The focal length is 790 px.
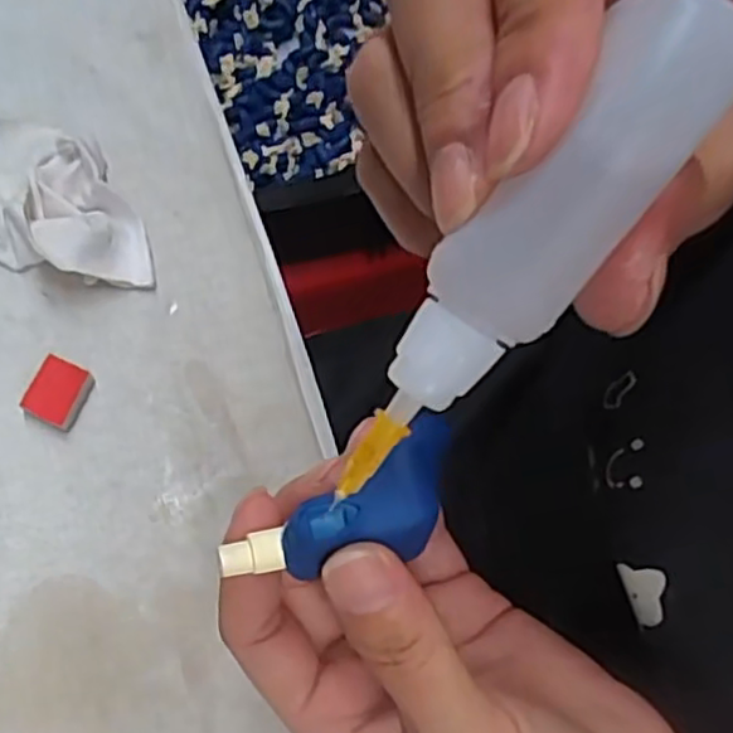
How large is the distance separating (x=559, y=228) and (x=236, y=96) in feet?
1.76

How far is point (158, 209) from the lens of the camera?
0.30m

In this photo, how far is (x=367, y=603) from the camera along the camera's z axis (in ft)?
0.53

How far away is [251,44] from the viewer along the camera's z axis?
0.66 meters

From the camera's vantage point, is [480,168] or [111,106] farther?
[111,106]

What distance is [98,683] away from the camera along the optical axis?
0.722 feet

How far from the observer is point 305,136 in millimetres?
620

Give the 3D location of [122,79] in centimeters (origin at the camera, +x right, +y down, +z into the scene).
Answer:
(-9.9, -11.0, 32.9)

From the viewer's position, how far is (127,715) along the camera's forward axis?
8.55 inches

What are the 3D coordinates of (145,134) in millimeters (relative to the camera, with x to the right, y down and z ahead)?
(-87, -87, 318)

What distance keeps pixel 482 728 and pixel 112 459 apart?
15.4 centimetres

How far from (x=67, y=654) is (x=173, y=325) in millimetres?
121

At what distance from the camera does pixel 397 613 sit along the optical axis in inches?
6.35

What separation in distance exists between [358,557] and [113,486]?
4.97 inches

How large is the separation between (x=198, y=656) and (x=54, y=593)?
0.05m

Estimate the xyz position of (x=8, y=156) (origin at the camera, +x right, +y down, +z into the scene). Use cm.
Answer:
(-13.6, -7.8, 30.0)

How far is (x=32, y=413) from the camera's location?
0.839 ft

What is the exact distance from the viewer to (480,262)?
0.467ft

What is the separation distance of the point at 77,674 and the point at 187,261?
0.503 feet
